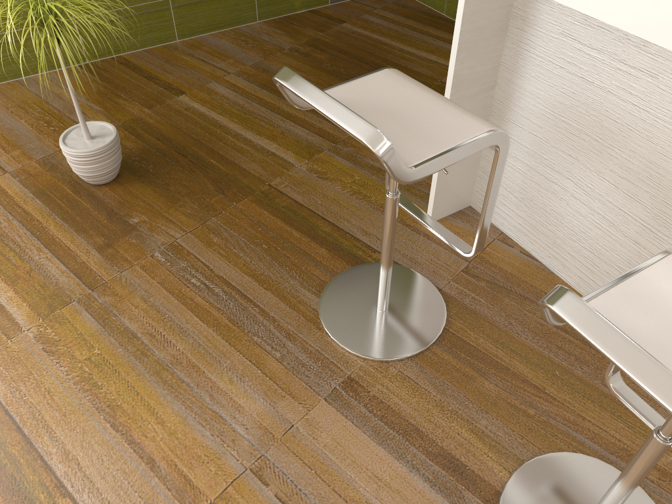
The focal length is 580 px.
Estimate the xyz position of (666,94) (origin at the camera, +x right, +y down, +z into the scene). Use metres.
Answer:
(0.83, -0.40, 1.47)

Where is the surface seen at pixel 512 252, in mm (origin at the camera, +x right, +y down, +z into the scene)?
(648, 1, 2131)

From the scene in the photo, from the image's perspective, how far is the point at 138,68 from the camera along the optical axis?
124 inches

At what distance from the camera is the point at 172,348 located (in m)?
1.81

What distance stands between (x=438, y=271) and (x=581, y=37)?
86cm

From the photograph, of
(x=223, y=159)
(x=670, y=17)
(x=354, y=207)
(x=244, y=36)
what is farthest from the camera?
(x=244, y=36)

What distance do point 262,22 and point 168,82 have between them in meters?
0.88

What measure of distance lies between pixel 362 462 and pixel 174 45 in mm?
2712

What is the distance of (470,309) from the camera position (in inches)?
76.1

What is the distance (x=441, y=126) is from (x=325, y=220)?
0.95 metres

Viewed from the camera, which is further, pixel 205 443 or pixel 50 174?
pixel 50 174

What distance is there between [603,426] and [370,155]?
1445 millimetres

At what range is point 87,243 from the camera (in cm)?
216

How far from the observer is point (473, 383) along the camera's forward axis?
5.66 feet

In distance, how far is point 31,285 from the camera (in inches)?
78.8

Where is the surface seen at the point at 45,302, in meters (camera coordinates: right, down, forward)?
(-0.97, 0.17, 1.95)

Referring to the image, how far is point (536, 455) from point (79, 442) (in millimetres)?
1239

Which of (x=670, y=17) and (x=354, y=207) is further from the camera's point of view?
(x=354, y=207)

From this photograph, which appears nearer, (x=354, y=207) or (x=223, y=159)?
(x=354, y=207)

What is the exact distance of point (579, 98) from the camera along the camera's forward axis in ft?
5.57

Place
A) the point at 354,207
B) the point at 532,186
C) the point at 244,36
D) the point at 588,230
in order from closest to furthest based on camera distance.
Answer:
the point at 588,230
the point at 532,186
the point at 354,207
the point at 244,36

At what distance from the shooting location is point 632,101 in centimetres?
156

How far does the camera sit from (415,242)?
217 centimetres
